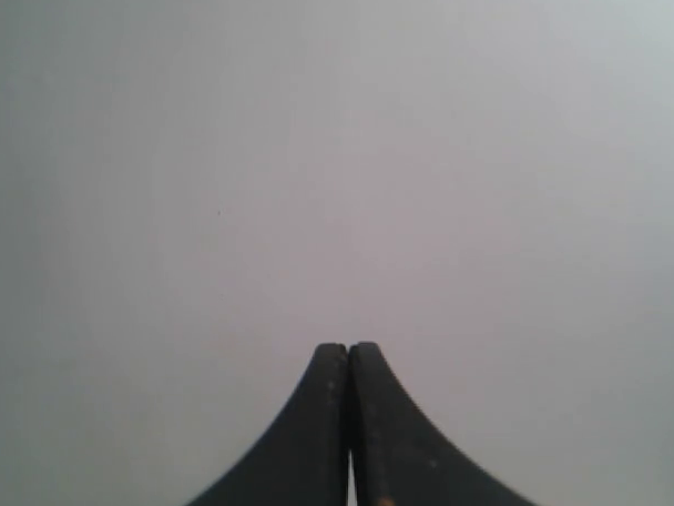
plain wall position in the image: <343, 153>
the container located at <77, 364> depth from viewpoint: container not visible
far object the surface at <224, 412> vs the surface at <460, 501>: the surface at <224, 412>
